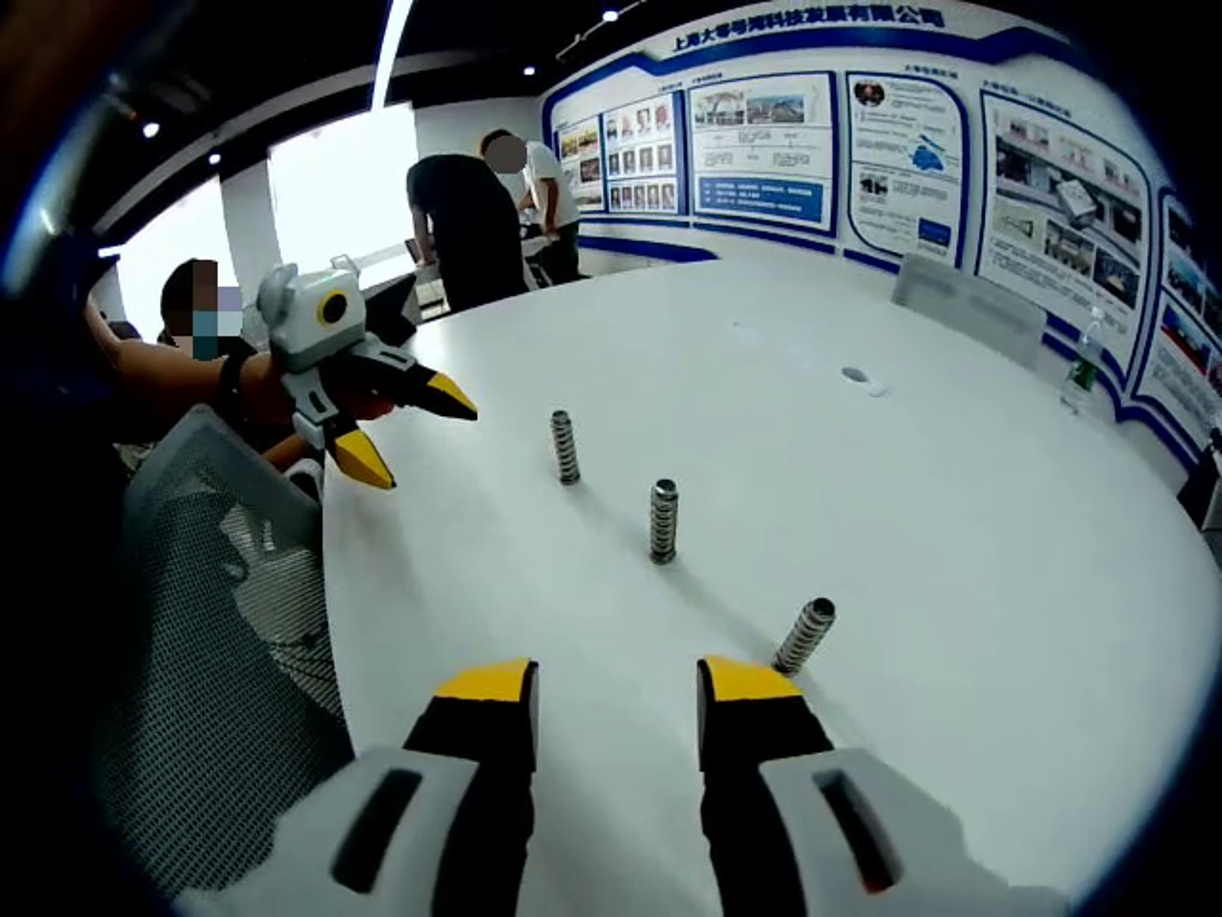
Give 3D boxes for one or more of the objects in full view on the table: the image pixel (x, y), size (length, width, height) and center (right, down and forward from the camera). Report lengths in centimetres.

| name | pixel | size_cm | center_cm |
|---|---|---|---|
| metal spring | [665, 491] | [1.5, 0.9, 5.6] | [3.1, 3.8, 22.9] |

